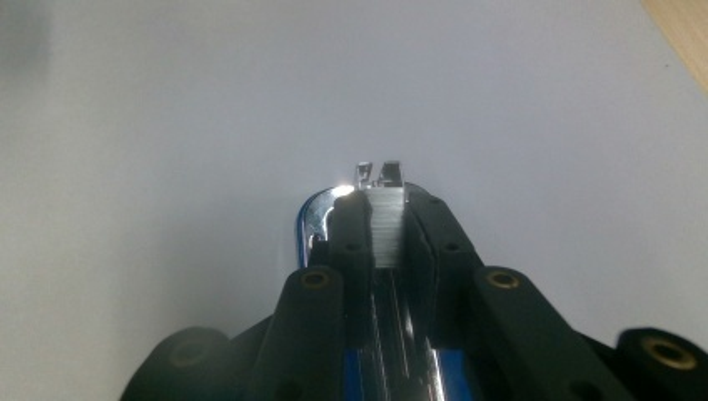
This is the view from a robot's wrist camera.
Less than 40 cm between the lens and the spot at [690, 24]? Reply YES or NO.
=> YES
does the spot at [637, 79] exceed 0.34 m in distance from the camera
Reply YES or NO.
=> NO
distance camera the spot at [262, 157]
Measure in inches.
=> 6.4
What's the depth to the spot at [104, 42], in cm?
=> 18.3
